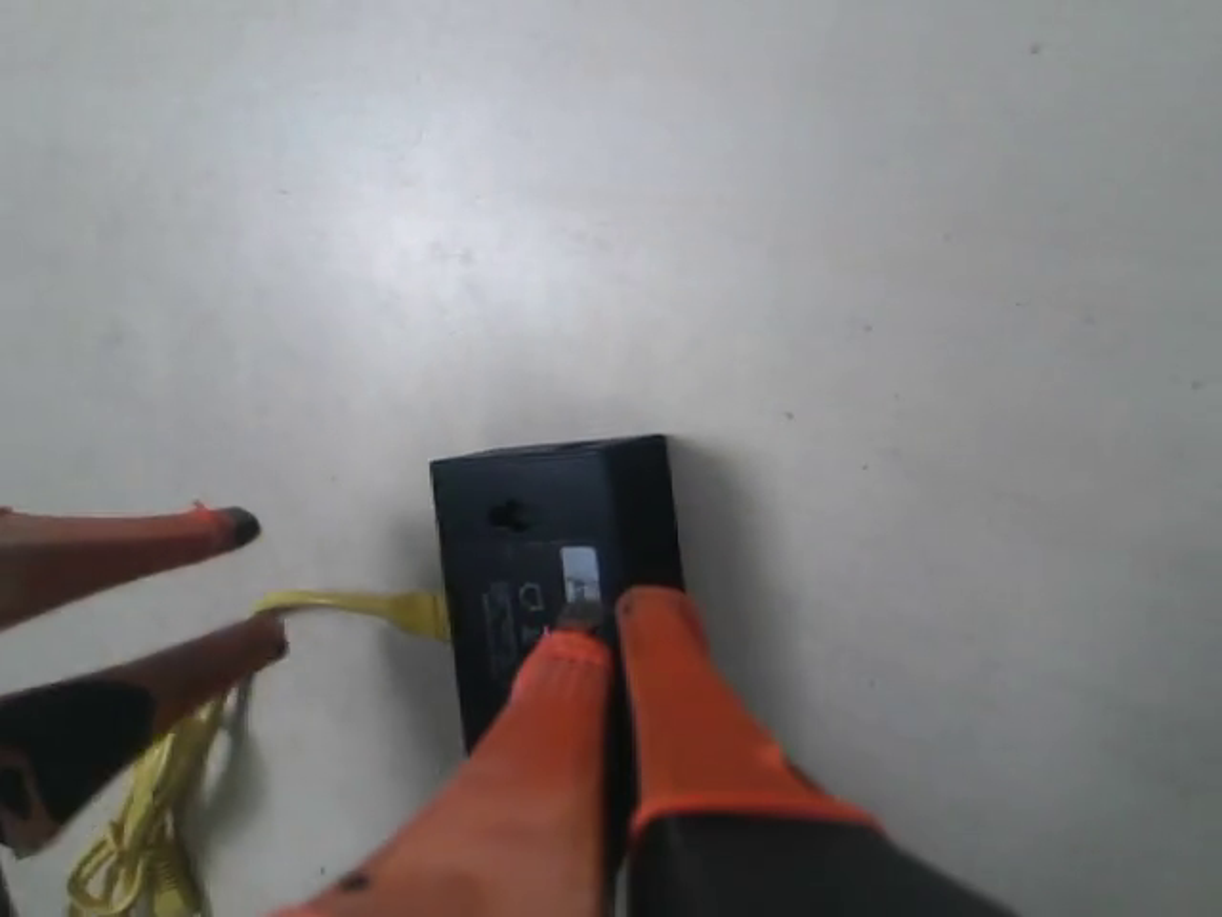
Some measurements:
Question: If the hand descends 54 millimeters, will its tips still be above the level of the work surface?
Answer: Yep

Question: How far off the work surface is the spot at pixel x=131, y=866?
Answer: 21 millimeters

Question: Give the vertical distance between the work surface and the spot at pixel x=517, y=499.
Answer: 32 millimeters

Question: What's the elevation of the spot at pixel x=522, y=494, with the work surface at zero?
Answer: 32 millimeters

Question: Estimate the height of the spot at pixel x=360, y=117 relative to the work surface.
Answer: 0 millimeters

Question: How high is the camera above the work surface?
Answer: 175 millimeters

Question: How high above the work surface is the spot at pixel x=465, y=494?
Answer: 31 millimeters

